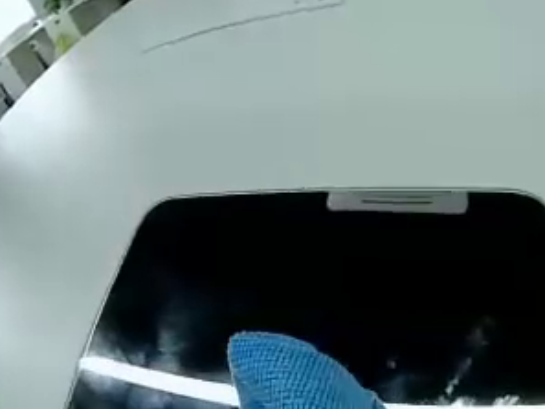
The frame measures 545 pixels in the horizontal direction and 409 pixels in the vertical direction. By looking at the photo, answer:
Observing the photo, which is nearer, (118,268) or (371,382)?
(371,382)

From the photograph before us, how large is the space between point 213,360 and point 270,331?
29 millimetres

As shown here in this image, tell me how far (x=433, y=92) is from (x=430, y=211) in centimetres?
11.6

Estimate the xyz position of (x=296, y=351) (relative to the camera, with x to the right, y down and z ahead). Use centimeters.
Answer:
(0.7, 4.5, 11.1)

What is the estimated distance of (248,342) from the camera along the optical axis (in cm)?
11.9

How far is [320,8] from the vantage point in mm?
429

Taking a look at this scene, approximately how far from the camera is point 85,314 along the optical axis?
0.210 metres

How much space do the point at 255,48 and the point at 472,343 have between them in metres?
0.355

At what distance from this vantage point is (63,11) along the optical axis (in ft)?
9.806

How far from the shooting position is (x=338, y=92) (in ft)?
0.905

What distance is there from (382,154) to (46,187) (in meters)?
0.319

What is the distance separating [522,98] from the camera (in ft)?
0.711

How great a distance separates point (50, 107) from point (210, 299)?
55.0cm

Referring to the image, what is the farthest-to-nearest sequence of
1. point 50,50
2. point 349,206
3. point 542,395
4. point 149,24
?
point 50,50
point 149,24
point 349,206
point 542,395

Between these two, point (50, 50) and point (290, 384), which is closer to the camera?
point (290, 384)

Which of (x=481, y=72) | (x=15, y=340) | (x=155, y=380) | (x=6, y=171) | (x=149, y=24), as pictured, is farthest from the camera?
(x=149, y=24)

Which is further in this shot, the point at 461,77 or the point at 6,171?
the point at 6,171

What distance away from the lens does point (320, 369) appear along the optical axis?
4.12 inches

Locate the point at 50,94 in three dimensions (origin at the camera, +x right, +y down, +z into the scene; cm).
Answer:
(-41.9, -22.0, 62.3)

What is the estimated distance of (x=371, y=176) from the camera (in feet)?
0.677

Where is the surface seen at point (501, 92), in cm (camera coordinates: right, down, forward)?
(15.4, -8.3, 22.5)

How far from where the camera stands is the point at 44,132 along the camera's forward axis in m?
0.470

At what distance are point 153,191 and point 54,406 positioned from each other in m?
0.158
